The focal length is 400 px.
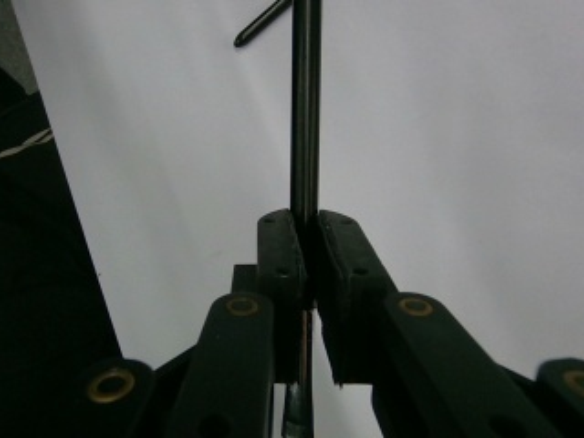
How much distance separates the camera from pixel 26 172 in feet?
1.11

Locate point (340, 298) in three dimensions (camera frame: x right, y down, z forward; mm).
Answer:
(9, 15, 75)

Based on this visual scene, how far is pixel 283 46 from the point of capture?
0.763 feet

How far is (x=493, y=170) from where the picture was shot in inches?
8.54

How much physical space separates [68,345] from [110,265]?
0.08m

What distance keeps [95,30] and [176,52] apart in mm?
56

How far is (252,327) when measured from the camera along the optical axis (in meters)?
0.06

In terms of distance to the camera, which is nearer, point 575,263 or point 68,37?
point 575,263

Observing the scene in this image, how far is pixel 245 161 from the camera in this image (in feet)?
0.74

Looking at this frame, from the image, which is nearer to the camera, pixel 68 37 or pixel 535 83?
pixel 535 83

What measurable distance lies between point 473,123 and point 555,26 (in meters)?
0.07

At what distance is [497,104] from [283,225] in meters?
0.18

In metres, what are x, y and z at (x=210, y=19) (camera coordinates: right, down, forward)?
(-0.050, -0.121, 0.237)

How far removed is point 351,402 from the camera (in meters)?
0.21

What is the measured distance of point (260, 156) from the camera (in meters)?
0.23

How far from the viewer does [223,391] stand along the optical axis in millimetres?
51

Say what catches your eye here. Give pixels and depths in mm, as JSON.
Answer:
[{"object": "long black brush", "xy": [303, 110], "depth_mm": 83}]

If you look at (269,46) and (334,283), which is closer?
(334,283)
